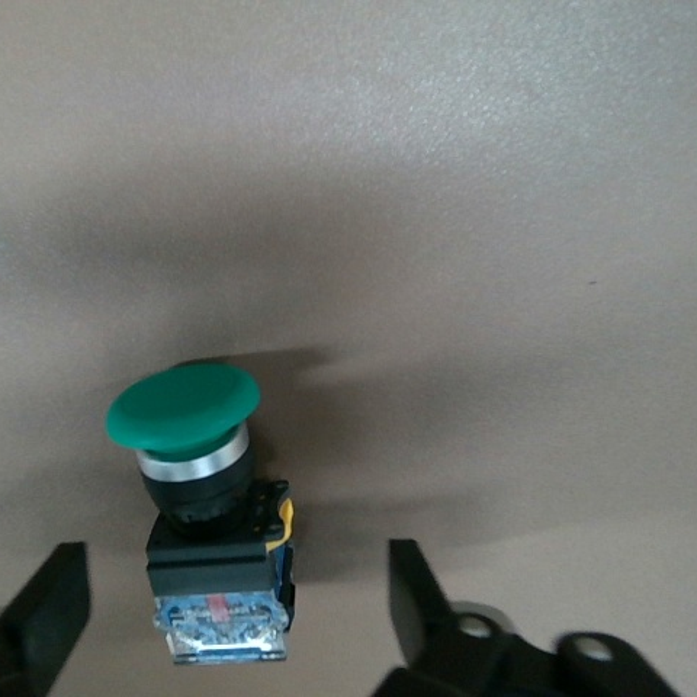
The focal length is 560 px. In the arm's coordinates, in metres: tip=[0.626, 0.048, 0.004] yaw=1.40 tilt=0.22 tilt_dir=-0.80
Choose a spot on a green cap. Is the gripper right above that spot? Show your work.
Green cap: at (182, 413)
Spot straight below the gripper: (238, 555)
Offset right in the image ≈ -0.010 m
Offset up in the image ≈ 0.049 m
Image right, in the arm's axes = (cos(yaw), sin(yaw)) = (cos(1.40), sin(1.40)) = (0.170, 0.985)
Image up, in the arm's axes = (-sin(yaw), cos(yaw)) = (-0.985, 0.170)
Move = offset right · image right + offset up · image up = -0.010 · (0.170, 0.985) + 0.049 · (-0.985, 0.170) = (-0.050, -0.002) m
New position = tip + move = (0.626, 0.048) + (-0.050, -0.002) = (0.576, 0.046) m
Length of the move = √((-0.050)² + (-0.002)²) = 0.050 m
Lined up (within 0.02 m)? 0.050 ≥ 0.02, so no
